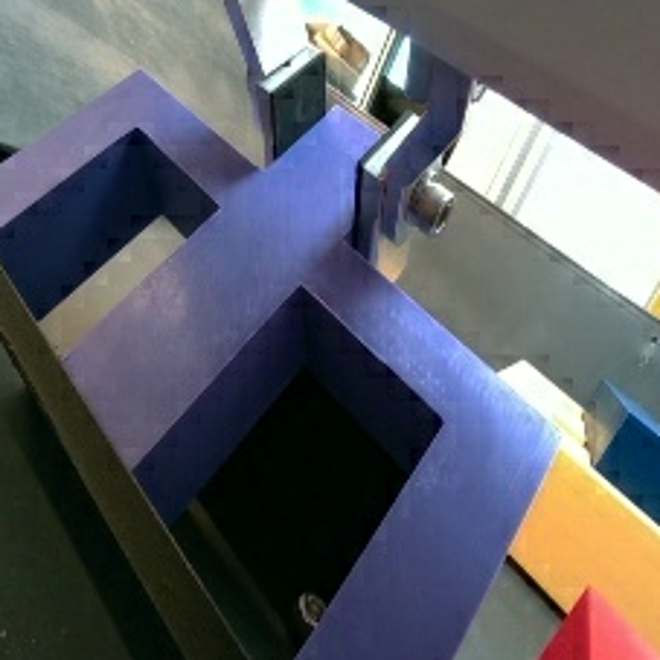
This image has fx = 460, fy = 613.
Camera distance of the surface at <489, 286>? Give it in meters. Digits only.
0.540
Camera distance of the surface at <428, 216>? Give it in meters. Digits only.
0.161
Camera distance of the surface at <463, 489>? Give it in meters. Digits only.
0.127
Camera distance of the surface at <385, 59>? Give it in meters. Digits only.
2.866
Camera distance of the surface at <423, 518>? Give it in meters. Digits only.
0.123
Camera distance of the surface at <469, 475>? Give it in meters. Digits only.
0.129
